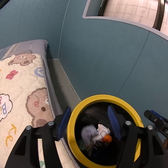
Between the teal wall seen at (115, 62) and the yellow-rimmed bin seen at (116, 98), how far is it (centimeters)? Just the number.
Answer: 22.9
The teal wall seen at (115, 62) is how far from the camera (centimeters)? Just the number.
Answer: 42.1
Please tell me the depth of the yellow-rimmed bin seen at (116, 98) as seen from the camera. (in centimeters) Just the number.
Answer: 29.4
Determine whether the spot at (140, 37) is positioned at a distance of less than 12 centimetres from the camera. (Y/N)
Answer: N
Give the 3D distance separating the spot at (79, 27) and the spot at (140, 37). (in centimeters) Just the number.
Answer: 65.8
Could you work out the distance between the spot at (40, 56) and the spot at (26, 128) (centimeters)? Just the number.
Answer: 60.4
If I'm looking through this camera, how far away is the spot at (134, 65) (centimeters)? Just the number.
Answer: 31.8
